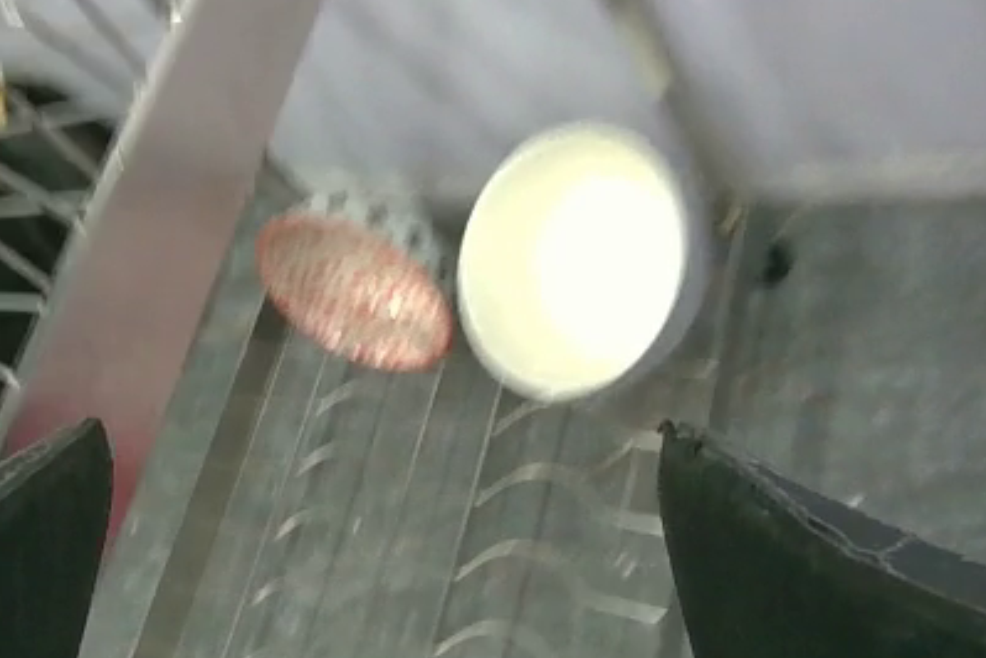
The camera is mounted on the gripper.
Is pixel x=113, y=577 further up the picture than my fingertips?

no

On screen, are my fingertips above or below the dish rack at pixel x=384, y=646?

above

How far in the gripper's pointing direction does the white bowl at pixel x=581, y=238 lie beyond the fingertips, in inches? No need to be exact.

9in

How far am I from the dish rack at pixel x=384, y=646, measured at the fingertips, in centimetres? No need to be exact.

40cm

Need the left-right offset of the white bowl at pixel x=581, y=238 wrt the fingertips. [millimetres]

91mm to the right

